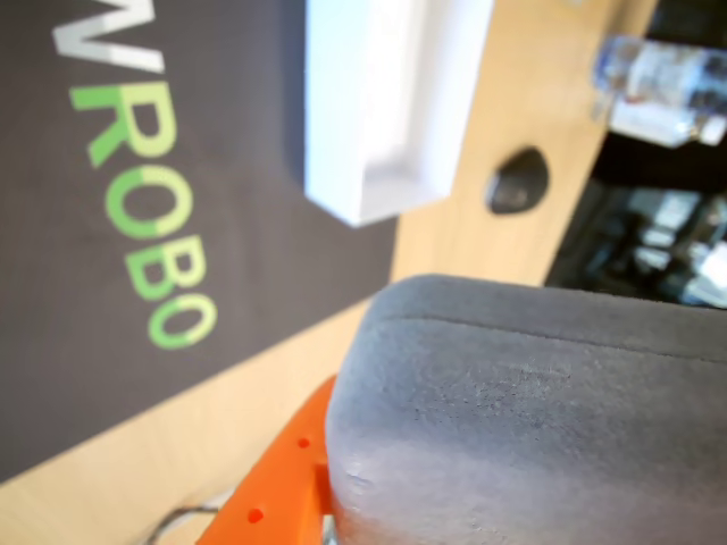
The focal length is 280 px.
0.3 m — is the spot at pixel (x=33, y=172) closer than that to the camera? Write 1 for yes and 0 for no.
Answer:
1
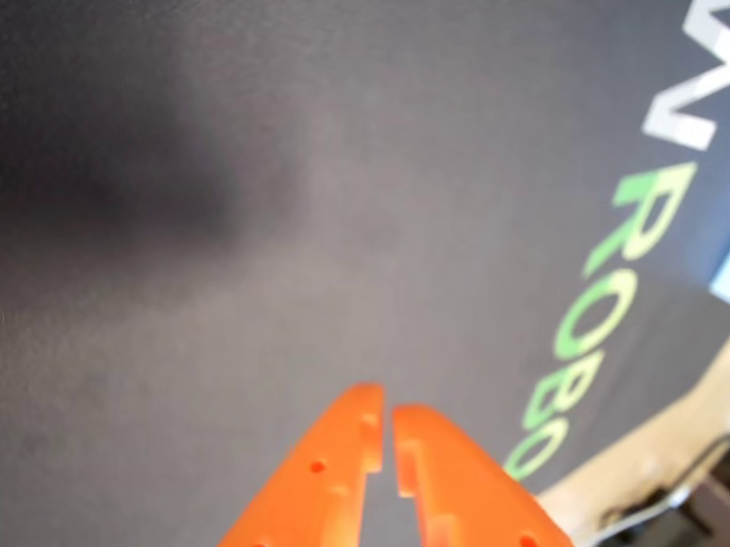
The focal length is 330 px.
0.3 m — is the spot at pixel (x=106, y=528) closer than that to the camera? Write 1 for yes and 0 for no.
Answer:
1
